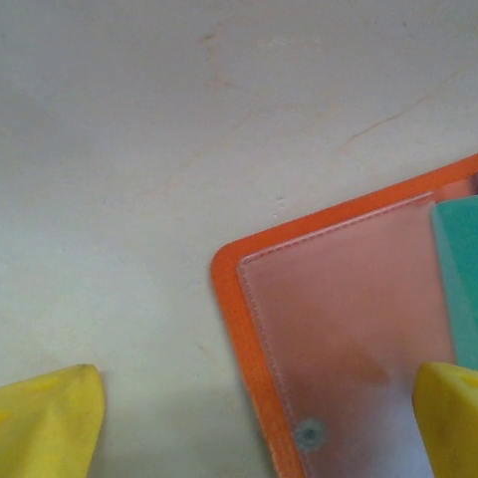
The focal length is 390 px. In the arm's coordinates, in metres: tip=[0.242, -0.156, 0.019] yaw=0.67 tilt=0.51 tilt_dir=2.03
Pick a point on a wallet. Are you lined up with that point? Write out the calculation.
Wallet: pixel (332, 299)
Going straight down, the gripper lands at: (256, 378)
Gap right in the image ≈ 0.020 m
Gap up in the image ≈ 0.020 m
Image right, in the arm's axes = (cos(yaw), sin(yaw)) = (cos(0.67), sin(0.67)) = (0.784, 0.621)
Image up, in the arm's axes = (-sin(yaw), cos(yaw)) = (-0.621, 0.784)
Move = gap right × image right + gap up × image up = 0.020 × (0.784, 0.621) + 0.020 × (-0.621, 0.784) = (0.003, 0.028) m
New position = tip + move = (0.242, -0.156) + (0.003, 0.028) = (0.245, -0.128) m
Length of the move = √(0.003² + 0.028²) = 0.028 m
Lined up (within 0.02 m)? 0.028 ≥ 0.02, so no
